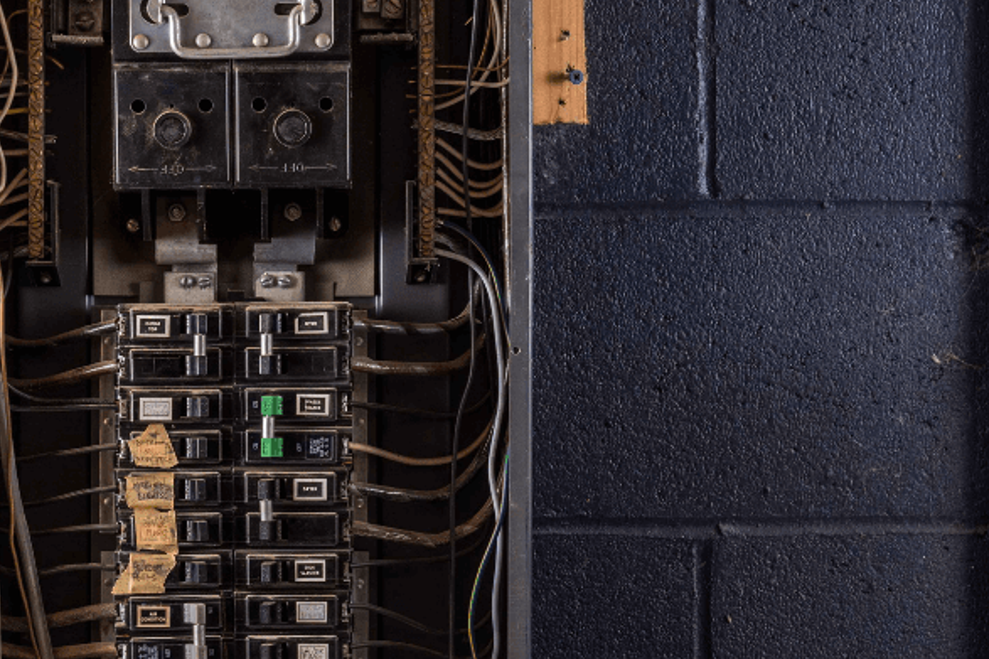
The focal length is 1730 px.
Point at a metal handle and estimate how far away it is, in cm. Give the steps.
Location: (241, 51)
Endpoints: (165, 31), (317, 19)
Size in the image = √((317 - 165)² + (31 - 19)²) = 152 px
True size ≈ 9.0 cm
Depth = focal length × true size / size in the image = 1730 × 9.0 / 152 = 102.4 cm
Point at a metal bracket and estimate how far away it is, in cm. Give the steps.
Location: (231, 10)
Endpoints: (127, 14), (334, 10)
Size in the image = √((334 - 127)² + (14 - 10)²) = 207 px
True size ≈ 12.3 cm
Depth = focal length × true size / size in the image = 1730 × 12.3 / 207 = 102.8 cm
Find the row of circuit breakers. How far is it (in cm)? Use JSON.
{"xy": [233, 582], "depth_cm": 104.7}
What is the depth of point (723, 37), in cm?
119.1
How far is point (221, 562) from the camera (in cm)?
104.3
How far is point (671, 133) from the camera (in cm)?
119.2
